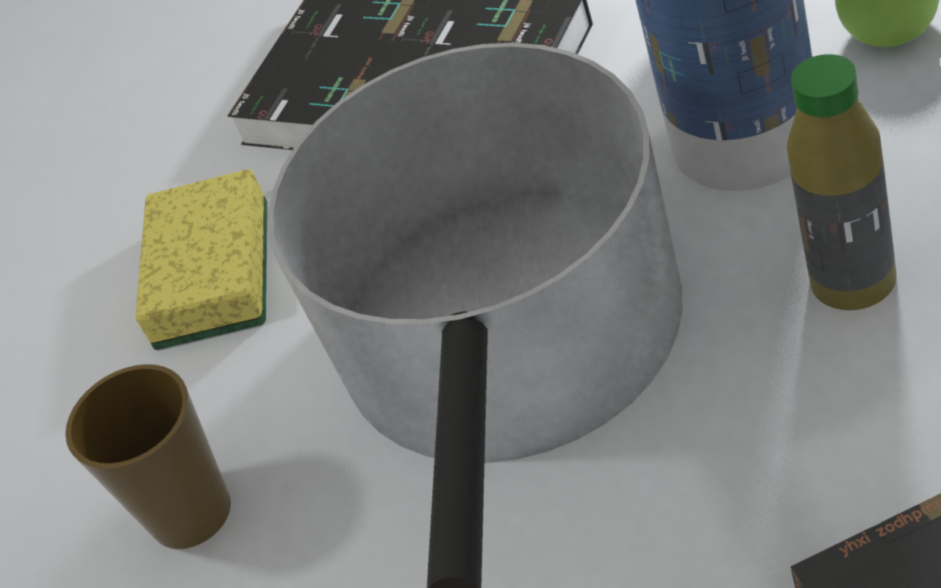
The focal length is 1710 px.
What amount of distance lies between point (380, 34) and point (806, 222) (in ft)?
1.198

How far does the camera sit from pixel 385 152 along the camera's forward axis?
3.166 feet

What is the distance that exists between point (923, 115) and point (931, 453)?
9.32 inches

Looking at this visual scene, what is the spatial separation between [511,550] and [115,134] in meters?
0.469

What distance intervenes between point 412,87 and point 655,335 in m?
0.196

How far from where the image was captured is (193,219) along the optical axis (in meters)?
1.031

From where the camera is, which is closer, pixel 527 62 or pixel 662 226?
pixel 662 226

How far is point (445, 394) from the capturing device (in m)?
0.760

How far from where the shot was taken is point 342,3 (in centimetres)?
114.6

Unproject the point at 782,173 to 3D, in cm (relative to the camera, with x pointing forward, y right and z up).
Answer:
(96.4, 17.5, 6.8)

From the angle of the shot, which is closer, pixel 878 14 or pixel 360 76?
pixel 878 14

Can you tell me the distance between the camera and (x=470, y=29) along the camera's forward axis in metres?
1.091

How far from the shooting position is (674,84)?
36.60 inches

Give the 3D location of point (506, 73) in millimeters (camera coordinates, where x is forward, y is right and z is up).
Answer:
(941, 20, 121)

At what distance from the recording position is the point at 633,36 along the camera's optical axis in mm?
1086

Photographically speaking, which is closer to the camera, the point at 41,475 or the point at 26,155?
the point at 41,475

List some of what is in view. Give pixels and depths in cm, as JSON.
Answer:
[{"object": "cup", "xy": [165, 475], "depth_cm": 84.9}, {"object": "sponge", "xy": [203, 260], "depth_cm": 100.4}]

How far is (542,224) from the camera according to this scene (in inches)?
38.90
